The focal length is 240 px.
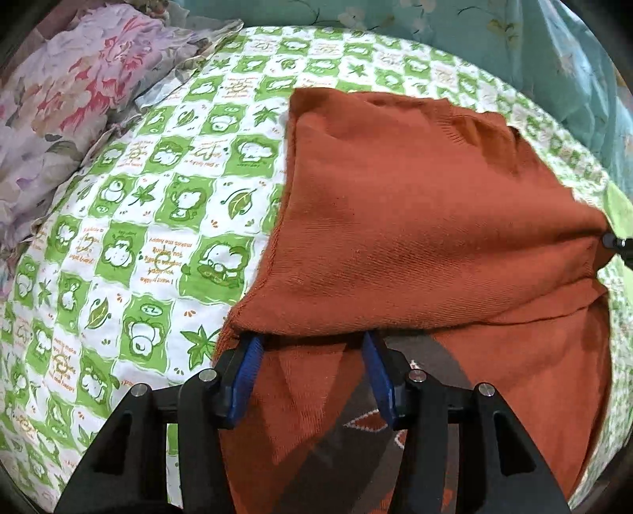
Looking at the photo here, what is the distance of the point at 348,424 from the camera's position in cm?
10.7

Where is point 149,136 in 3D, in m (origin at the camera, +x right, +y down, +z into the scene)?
(-0.158, -0.126, 0.174)

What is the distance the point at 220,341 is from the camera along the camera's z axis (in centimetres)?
11.4

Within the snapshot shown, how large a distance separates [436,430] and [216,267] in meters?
0.139

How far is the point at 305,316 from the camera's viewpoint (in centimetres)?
11.5

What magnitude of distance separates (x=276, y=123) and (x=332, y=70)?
105 mm

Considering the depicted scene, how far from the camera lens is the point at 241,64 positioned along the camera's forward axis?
0.200m

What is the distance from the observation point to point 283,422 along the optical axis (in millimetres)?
107

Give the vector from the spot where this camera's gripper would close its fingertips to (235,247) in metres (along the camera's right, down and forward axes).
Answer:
(-0.048, -0.047, 0.018)

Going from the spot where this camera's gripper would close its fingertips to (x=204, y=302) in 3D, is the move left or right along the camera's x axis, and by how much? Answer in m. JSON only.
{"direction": "left", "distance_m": 0.063}

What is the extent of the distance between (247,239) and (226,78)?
0.645 feet

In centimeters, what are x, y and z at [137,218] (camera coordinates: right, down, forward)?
(-13.0, -3.5, 14.6)

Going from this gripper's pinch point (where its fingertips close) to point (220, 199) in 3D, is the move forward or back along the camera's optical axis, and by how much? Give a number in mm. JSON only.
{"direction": "forward", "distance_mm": 29}

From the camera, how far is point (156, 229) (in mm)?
145

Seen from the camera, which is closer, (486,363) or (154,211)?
(486,363)

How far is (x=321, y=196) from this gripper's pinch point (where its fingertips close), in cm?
7.5

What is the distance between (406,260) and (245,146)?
152mm

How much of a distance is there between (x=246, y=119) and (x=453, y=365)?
0.249 meters

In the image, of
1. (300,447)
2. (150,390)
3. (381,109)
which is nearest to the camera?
(150,390)

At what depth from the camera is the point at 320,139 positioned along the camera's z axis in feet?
0.534

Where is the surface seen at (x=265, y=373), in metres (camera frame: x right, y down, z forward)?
(-0.024, 0.055, 0.117)

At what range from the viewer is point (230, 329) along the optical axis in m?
0.114

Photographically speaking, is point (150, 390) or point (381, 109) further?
point (381, 109)

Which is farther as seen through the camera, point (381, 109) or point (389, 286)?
point (381, 109)

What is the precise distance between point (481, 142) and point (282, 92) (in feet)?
0.714

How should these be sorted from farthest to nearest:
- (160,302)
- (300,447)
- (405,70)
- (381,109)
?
(405,70), (381,109), (160,302), (300,447)

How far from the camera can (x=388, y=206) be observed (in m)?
0.131
